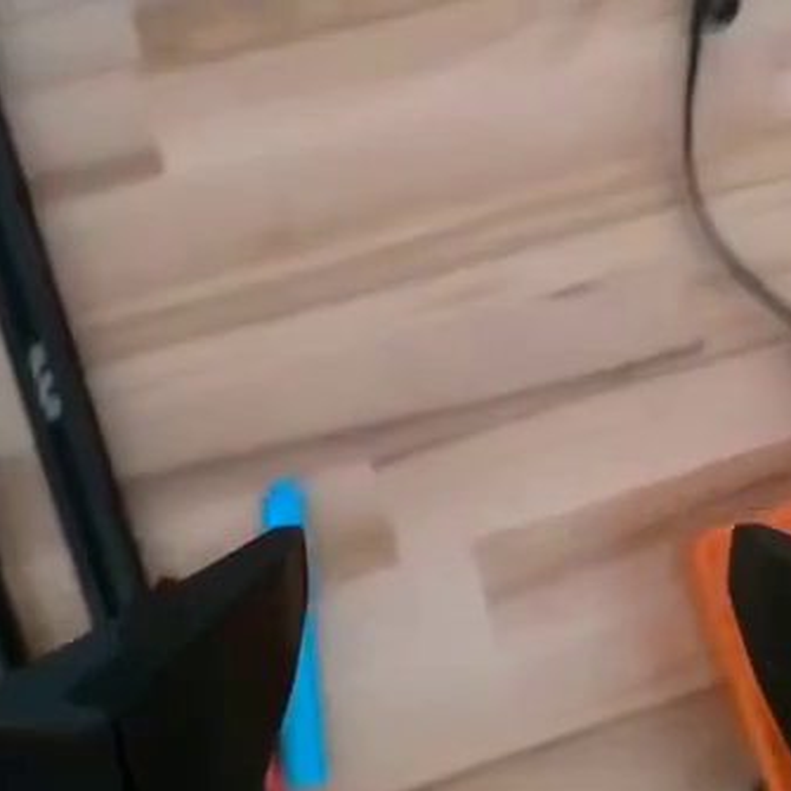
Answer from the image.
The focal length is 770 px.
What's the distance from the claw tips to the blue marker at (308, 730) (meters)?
~0.231 m

